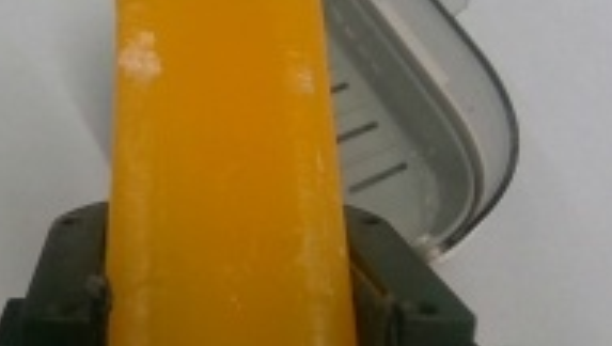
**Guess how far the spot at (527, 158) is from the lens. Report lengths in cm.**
26.9 centimetres

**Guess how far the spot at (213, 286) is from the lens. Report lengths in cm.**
8.2 centimetres

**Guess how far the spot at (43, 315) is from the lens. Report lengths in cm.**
7.2 centimetres

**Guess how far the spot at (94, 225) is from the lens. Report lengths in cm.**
9.6 centimetres

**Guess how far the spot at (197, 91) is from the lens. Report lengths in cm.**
9.3 centimetres

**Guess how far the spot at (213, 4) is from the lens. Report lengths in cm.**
10.0 centimetres

